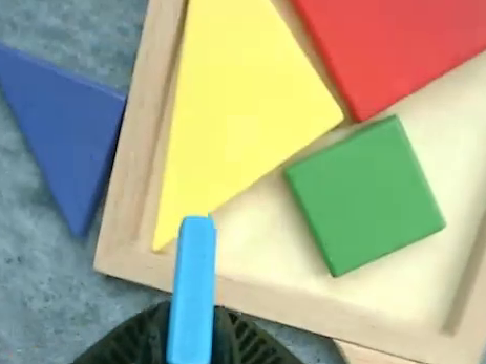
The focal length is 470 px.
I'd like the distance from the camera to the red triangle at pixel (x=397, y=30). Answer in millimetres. approx. 127 millimetres
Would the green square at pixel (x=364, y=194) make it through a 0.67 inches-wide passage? no
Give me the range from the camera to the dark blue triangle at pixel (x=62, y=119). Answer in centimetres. approx. 14.1 centimetres
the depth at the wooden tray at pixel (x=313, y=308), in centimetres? approx. 14.3 centimetres
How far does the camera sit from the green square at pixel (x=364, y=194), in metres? approx. 0.135 metres
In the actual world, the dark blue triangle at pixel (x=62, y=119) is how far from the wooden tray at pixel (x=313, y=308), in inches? approx. 3.7 inches
